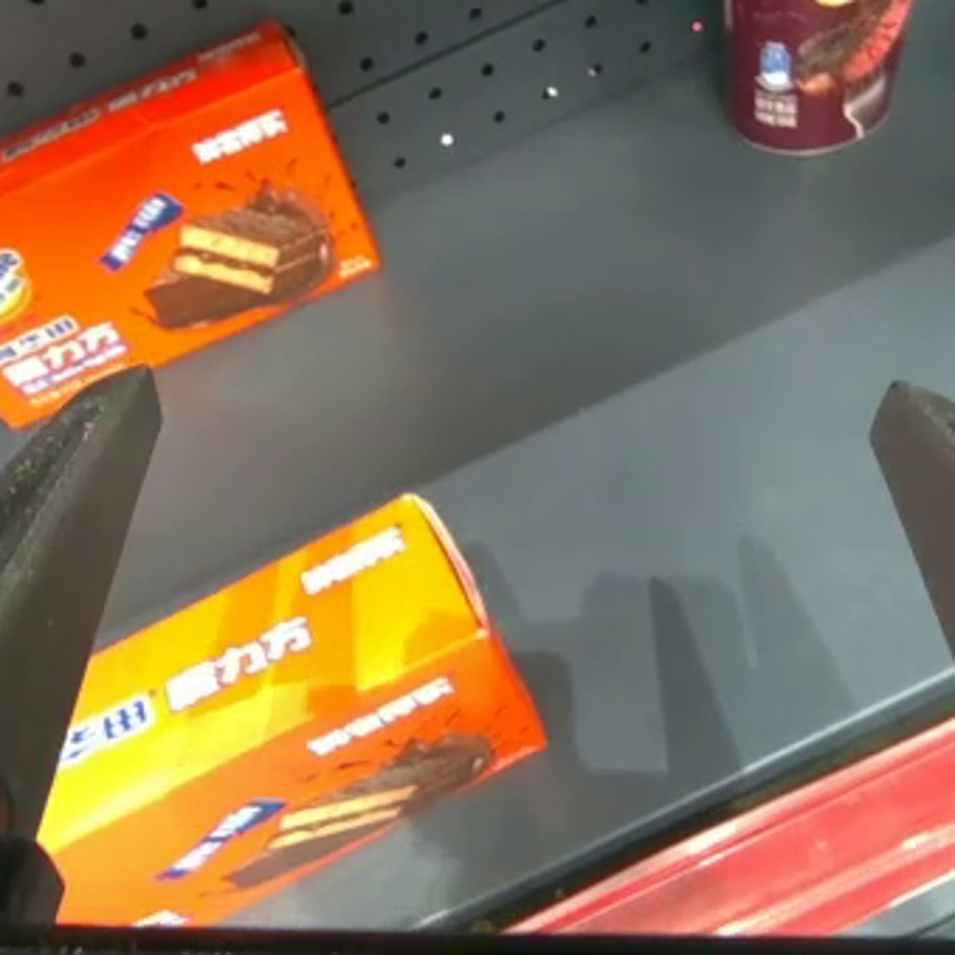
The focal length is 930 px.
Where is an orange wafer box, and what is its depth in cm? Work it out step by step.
Position in the image: (150, 221)
Endpoints: (56, 117), (162, 363)
Apparent size = √((162 − 56)² + (363 − 117)²) = 268 px
True size ≈ 11.1 cm
Distance = focal length × true size ÷ apparent size = 930 × 11.1 ÷ 268 = 38.5 cm
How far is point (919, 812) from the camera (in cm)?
26.4
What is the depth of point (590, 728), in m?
0.282
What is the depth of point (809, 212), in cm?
37.8
